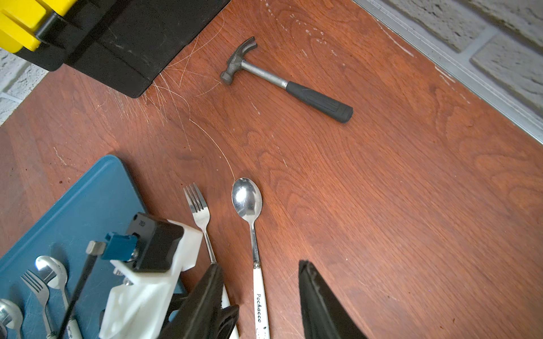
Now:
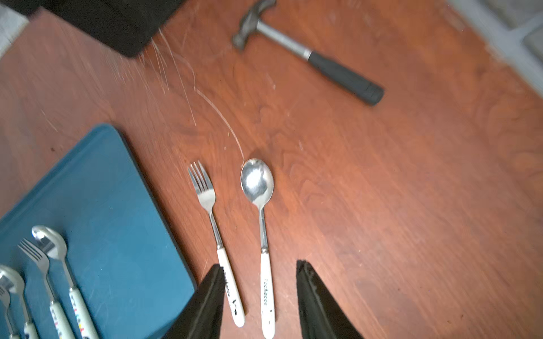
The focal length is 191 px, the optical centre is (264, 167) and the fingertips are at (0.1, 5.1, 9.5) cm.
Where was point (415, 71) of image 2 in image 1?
[378, 92]
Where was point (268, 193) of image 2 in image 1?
[257, 209]
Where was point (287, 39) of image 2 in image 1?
[267, 73]
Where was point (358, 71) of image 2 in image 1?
[329, 95]
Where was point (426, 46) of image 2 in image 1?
[385, 71]
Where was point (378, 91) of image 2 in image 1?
[347, 110]
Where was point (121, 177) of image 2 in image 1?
[121, 203]
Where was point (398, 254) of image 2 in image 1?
[384, 260]
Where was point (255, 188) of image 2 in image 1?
[245, 205]
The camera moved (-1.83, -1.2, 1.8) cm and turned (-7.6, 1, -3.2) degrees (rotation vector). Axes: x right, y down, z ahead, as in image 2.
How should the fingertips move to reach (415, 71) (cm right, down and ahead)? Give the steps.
Same point in image 1: (378, 92)
Lens distortion: small
With the camera's turn undone = (378, 92) rotated by (7.6, -1, 3.2) degrees = (385, 69)
Parallax in x = 385 - 415 = -30 px
Pixels from centre = 385 - 264 = 121 px
Depth = (focal length × move right - pixels from centre × move ahead) / parallax = (191 × (-1.83) - 121 × 1.8) / (-30) = (-349.53 - 217.8) / (-30) = -567.33 / (-30) = 18.9 cm
Right of the camera ≈ 15.1 cm
Down from the camera ≈ -8.9 cm
Offset = (right, down, depth) - fingertips = (15.1, -8.9, 18.9) - (0.1, 5.1, 9.5) = (15.0, -14.0, 9.4) cm
Would closing now pinch that exact spot? no
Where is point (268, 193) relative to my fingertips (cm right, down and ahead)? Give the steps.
Same point in image 1: (257, 209)
Lens distortion: small
With the camera's turn undone = (257, 209) rotated by (7.6, -1, 3.2) degrees = (252, 183)
Parallax in x = 252 - 268 = -16 px
Pixels from centre = 252 - 264 = -12 px
Depth = (focal length × move right - pixels from centre × move ahead) / parallax = (191 × (-1.83) - (-12) × 1.8) / (-16) = (-349.53 - (-21.6)) / (-16) = -327.93 / (-16) = 20.5 cm
Right of the camera ≈ 0.5 cm
Down from the camera ≈ 2.6 cm
Offset = (right, down, depth) - fingertips = (0.5, 2.6, 20.5) - (0.1, 5.1, 9.5) = (0.4, -2.5, 11.0) cm
Would closing now pinch that exact spot? no
